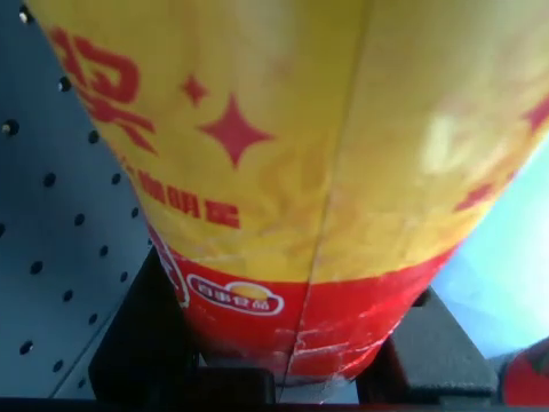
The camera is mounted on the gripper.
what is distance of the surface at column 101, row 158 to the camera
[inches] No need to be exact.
6 in
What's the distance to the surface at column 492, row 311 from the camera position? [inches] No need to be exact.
10 in
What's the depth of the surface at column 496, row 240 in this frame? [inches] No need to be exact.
11 in
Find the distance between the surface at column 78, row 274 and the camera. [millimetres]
154 mm
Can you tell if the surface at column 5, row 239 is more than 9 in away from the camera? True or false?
false
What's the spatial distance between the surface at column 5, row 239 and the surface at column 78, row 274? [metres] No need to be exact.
0.04 m
